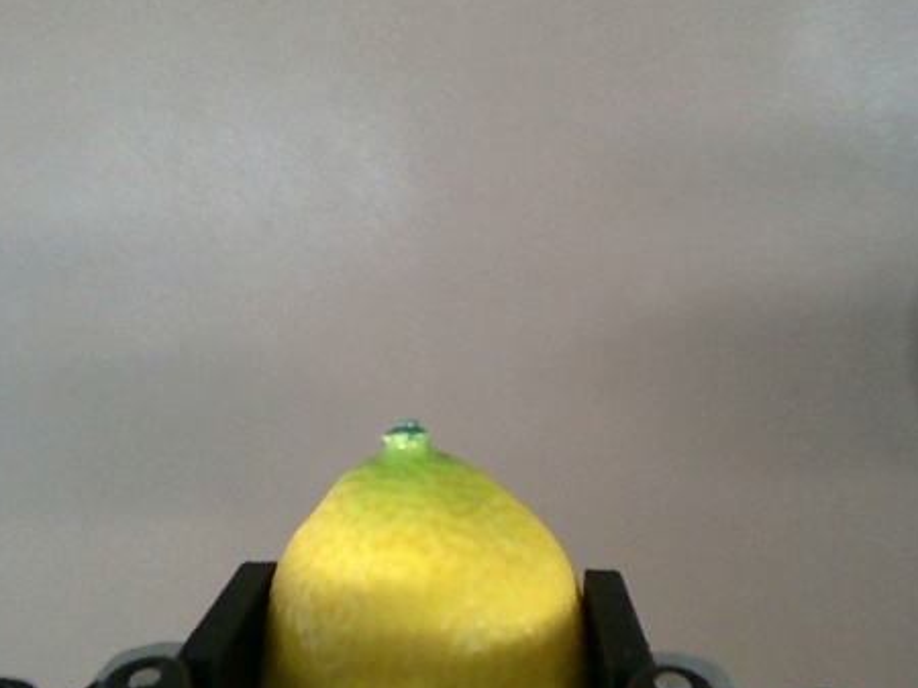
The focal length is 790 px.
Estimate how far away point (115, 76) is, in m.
0.39
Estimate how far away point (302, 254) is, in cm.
39.5
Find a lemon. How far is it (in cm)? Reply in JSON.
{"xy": [425, 670], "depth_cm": 12.7}
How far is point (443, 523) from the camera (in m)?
0.14
